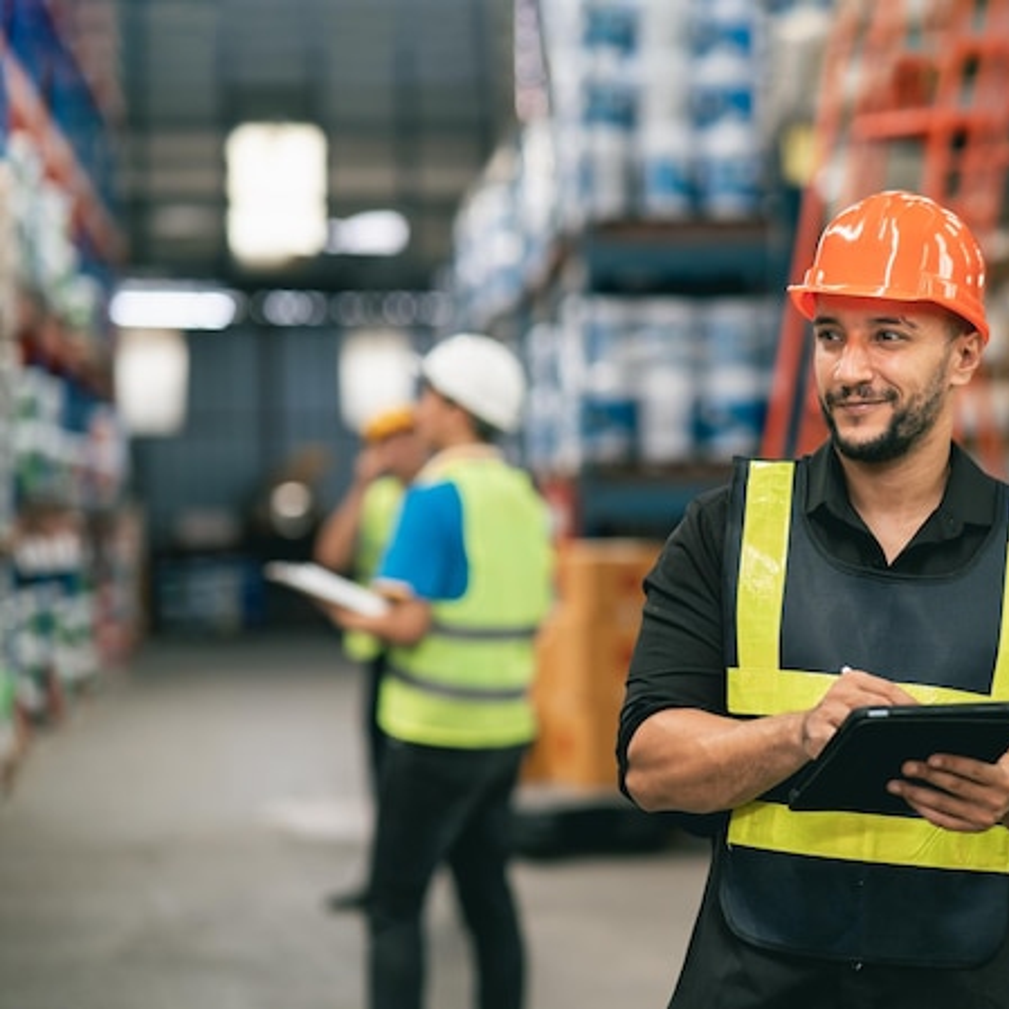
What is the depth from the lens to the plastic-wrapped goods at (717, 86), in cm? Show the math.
Opposite edges: (717, 46), (717, 120)
Real span across the line of sight ≈ 33.3 cm
Span in the image = 120 - 46 = 74 px
Focal length ≈ 1820 px
Distance from the camera = focal length · real span / span in the image = 1820 · 33.3 / 74 = 819.0 cm
